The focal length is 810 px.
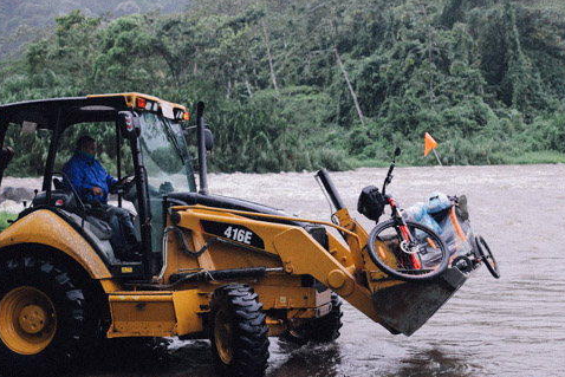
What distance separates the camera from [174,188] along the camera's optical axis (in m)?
6.87

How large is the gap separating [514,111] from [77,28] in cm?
2309

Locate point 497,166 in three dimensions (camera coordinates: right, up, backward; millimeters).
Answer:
(9591, 1010, -35761)

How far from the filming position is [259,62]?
43491mm

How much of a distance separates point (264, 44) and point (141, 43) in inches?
333

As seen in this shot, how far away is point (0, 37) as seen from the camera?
71169 millimetres

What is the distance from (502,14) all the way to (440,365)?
138ft

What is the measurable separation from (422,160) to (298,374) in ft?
104

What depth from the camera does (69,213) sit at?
6.77m

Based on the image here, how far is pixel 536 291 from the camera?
9.58m

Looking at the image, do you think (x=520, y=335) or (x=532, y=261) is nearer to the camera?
(x=520, y=335)

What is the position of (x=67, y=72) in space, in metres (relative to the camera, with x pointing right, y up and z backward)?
(-10.26, 5.55, -39.90)

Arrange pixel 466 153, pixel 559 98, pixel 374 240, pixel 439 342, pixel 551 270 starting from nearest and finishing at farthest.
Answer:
pixel 374 240 → pixel 439 342 → pixel 551 270 → pixel 466 153 → pixel 559 98

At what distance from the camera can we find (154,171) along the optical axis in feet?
21.9

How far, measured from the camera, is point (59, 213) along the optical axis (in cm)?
674

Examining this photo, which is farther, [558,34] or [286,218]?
[558,34]

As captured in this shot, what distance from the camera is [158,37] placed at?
3950 centimetres

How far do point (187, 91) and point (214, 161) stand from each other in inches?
320

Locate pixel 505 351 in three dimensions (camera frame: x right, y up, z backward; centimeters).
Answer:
(193, -141, -689)

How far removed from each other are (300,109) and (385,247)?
34.1 meters

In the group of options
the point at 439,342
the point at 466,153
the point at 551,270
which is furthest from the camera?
the point at 466,153

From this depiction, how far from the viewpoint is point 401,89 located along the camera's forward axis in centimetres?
4260

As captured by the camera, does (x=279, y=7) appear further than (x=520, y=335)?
Yes
